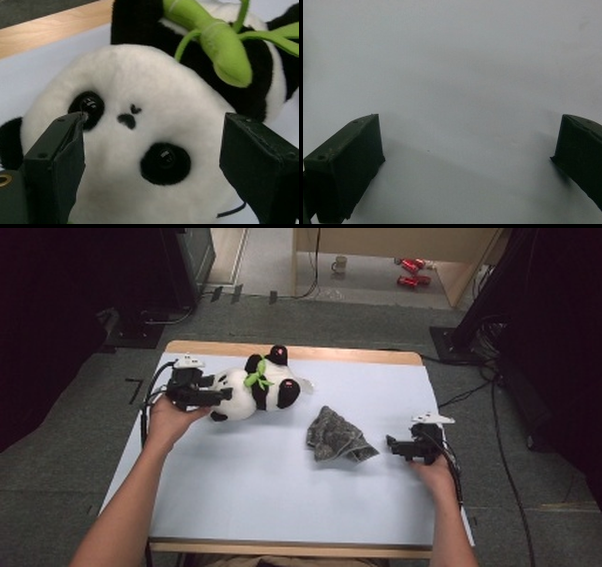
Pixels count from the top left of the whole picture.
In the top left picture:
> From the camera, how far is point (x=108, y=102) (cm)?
Approx. 14.1 centimeters
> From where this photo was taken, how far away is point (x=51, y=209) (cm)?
Approx. 6.7 centimeters
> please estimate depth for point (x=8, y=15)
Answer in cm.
Approx. 129.2 centimeters
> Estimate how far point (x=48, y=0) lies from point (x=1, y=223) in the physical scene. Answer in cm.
Approx. 159.7 centimeters
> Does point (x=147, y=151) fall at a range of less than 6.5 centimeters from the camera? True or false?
False
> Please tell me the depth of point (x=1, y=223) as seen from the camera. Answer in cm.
Approx. 5.0 centimeters
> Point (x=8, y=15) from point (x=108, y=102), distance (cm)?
Approx. 144.6 centimeters
